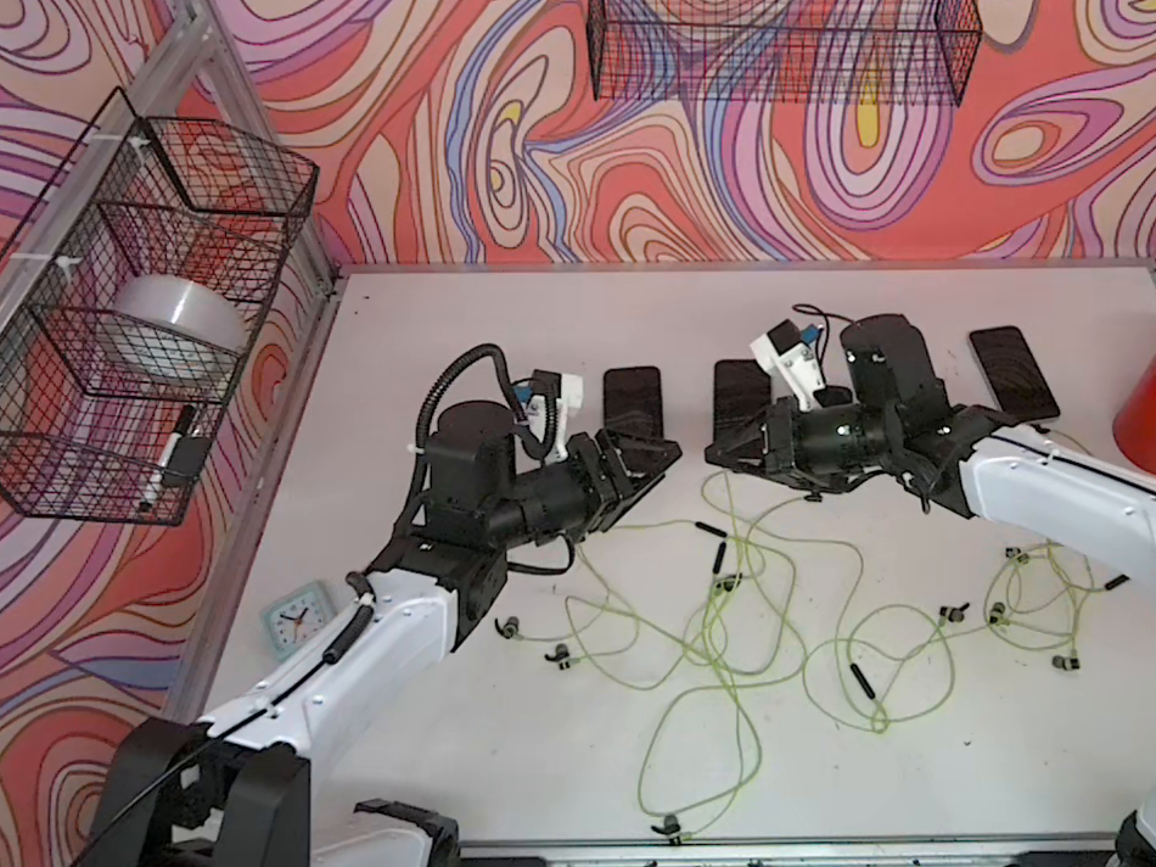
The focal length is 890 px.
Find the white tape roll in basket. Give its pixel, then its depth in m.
(189, 306), 0.753 m
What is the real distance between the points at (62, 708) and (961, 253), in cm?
112.8
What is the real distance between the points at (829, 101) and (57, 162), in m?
0.78
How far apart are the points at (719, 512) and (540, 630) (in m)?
0.22
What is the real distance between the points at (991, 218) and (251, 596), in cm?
100.7
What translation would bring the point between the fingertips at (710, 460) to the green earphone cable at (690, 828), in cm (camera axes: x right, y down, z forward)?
-1.7, 32.3, -3.7
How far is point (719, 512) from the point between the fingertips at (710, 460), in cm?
16.1
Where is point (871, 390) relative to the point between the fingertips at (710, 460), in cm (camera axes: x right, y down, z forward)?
13.2, -7.0, -10.6
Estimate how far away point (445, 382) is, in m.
0.64
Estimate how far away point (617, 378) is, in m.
1.12
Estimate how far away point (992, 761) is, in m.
0.83
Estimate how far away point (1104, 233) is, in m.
1.25
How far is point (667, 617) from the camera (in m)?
0.91
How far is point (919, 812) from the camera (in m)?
0.81
